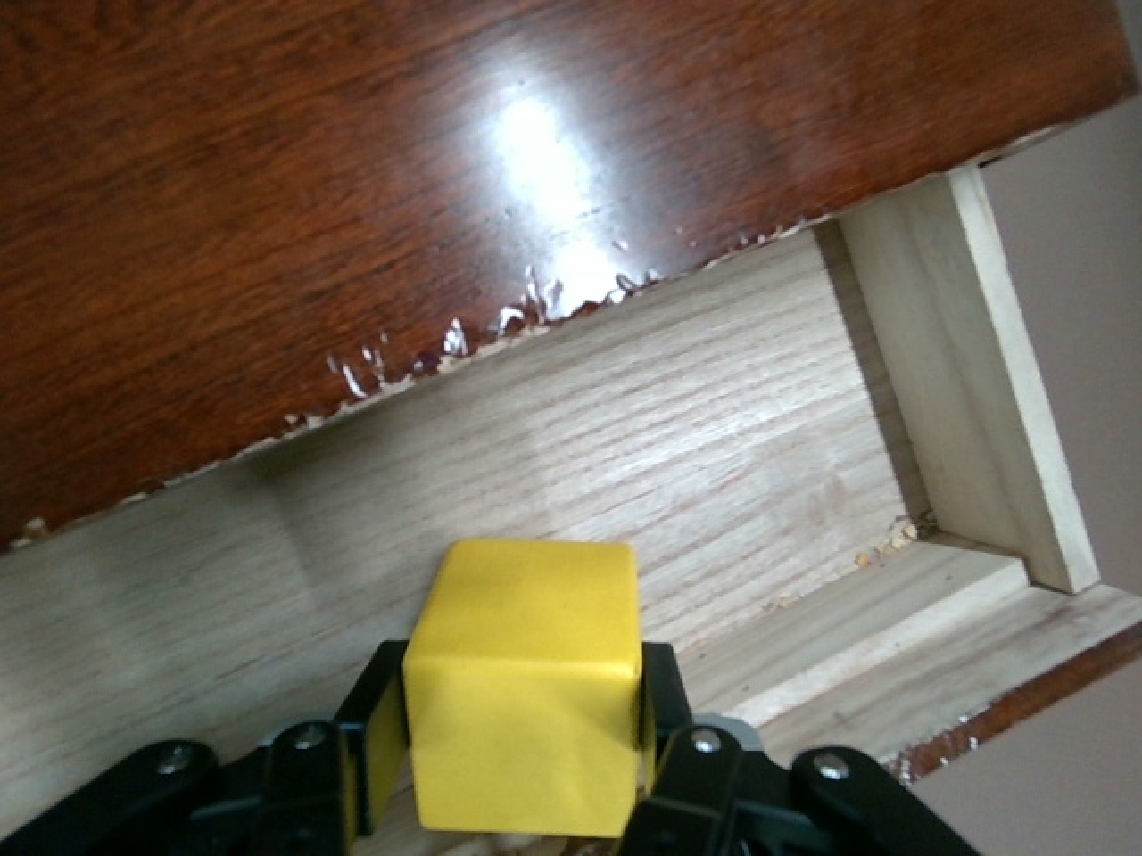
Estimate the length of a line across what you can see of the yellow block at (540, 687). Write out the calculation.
True size ≈ 4.7 cm
Edge pixels: (405, 685), (637, 690)
Size in the image = √((637 - 405)² + (690 - 685)²) = 232 px
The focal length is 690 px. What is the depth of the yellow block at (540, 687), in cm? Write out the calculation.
Depth = focal length × true size / size in the image = 690 × 4.7 / 232 = 14.0 cm
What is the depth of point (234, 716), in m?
0.199
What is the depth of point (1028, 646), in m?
0.183
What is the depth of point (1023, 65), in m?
0.143
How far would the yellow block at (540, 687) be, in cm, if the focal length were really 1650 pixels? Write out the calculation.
Depth = focal length × true size / size in the image = 1650 × 4.7 / 232 = 33.4 cm
